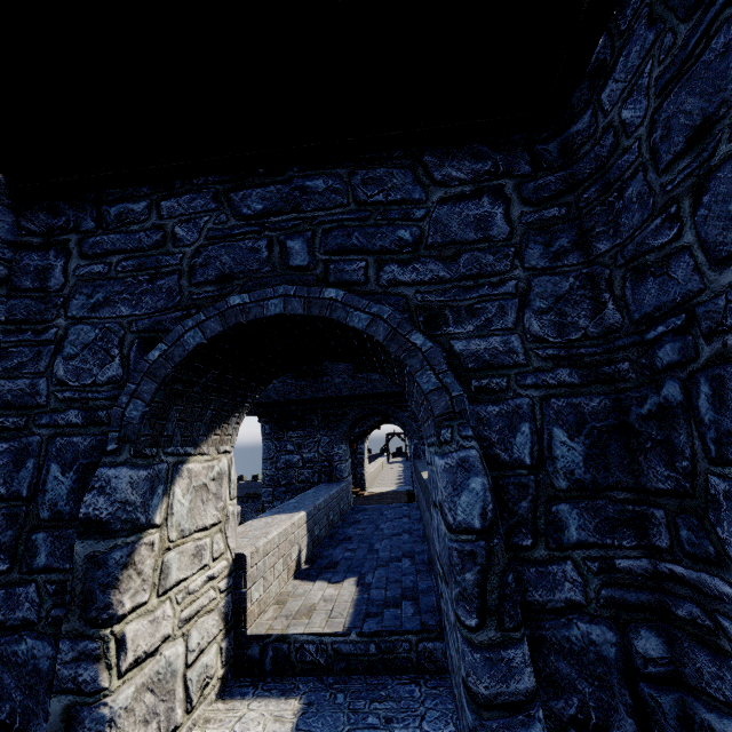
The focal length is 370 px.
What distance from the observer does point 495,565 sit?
9.01ft

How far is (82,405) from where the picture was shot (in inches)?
143

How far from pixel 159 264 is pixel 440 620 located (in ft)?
18.5

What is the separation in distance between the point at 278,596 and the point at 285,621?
3.12ft

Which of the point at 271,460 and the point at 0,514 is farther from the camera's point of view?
the point at 271,460

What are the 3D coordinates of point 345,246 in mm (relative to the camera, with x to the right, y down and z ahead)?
(-201, -1202, 3682)

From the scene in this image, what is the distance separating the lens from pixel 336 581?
6.68 meters

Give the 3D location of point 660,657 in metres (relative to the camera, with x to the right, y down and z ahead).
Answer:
(2.15, 2.12, 2.67)

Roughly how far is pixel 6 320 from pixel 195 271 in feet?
6.58

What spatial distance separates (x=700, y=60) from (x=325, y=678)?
6.69 metres

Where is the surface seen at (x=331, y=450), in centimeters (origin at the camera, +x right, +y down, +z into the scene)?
(-144, 346, 1506)

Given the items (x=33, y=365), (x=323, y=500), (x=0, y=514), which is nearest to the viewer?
(x=0, y=514)

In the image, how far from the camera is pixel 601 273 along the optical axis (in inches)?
125

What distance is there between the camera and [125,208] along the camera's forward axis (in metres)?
4.05

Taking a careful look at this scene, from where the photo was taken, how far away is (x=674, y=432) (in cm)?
260

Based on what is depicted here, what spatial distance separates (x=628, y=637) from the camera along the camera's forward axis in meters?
2.77

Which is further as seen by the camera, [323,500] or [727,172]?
[323,500]

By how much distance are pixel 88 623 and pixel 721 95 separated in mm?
5597

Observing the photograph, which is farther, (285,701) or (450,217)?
(285,701)

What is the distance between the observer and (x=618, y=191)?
2979 millimetres

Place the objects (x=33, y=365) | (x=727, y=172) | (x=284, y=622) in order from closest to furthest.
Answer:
1. (x=727, y=172)
2. (x=33, y=365)
3. (x=284, y=622)

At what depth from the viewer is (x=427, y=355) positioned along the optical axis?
3.28 metres

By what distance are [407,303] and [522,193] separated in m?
1.59
